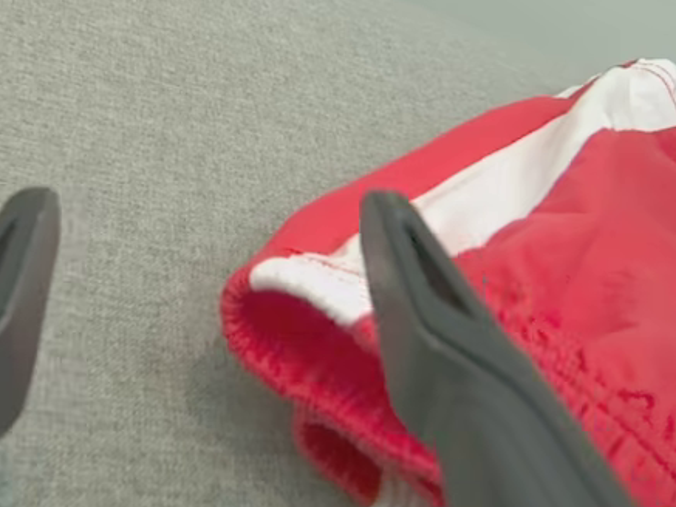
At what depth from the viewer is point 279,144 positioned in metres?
0.24

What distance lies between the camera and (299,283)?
14.7 cm

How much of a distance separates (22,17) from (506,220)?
0.524ft

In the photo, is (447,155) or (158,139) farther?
(447,155)

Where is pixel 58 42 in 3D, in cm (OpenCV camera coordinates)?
(-8.6, -6.6, 22.0)

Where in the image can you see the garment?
[664,306]

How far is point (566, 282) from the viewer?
0.21 metres

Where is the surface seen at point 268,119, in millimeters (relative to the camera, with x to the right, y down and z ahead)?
(-22, -44, 247)

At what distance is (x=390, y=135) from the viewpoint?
276mm

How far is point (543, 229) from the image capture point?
22.2 centimetres

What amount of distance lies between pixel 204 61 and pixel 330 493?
0.15 meters

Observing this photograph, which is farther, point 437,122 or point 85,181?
point 437,122

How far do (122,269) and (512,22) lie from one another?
2.283 feet

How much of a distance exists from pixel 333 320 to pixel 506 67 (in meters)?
0.28

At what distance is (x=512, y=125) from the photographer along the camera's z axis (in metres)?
0.28

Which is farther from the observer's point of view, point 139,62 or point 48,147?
point 139,62

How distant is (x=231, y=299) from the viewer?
0.15 metres

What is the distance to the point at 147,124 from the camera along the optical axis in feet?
0.71
